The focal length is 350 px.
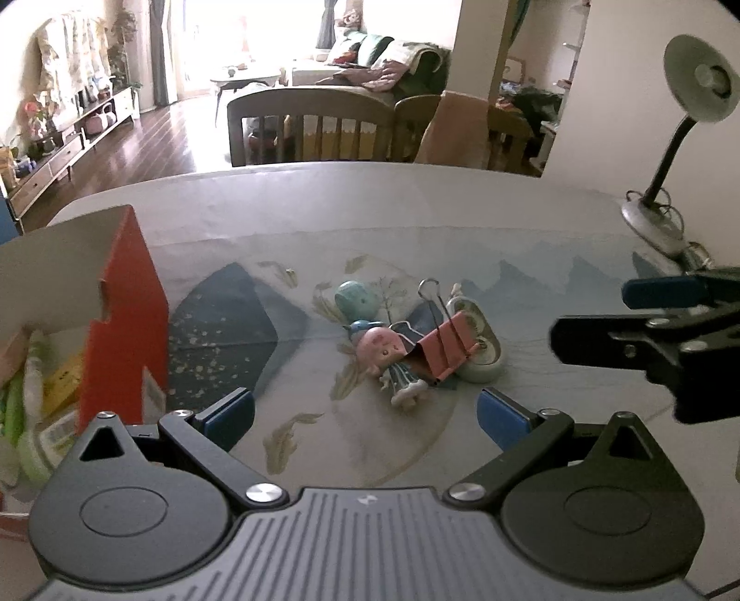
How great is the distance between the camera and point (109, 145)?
2497 mm

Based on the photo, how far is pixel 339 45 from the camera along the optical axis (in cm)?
303.6

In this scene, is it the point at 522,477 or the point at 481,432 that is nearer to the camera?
the point at 522,477

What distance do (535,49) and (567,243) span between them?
16.572ft

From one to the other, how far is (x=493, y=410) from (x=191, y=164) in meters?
2.671

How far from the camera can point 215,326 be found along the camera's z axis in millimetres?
270

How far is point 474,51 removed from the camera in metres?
1.527

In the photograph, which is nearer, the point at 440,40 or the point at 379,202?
the point at 379,202

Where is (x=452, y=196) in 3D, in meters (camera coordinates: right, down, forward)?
(0.120, -0.159, 0.462)

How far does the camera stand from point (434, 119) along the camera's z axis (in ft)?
2.883

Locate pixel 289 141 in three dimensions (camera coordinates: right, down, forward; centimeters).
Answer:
(-43.7, -94.2, 175.8)

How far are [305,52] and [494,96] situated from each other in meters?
3.131

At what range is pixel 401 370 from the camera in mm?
236

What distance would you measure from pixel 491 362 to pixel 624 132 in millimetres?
971

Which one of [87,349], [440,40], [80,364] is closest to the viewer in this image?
[87,349]

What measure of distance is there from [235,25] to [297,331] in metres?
4.790

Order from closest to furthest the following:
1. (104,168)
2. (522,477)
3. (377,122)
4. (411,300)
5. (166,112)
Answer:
(522,477) → (411,300) → (377,122) → (104,168) → (166,112)

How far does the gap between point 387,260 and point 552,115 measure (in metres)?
3.426

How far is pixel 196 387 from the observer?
0.230 metres

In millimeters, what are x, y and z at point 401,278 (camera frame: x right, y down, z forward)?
(32, -29, 331)

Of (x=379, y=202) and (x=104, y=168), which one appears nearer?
(x=379, y=202)

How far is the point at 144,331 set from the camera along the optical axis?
0.656 feet

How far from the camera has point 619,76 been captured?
637 millimetres
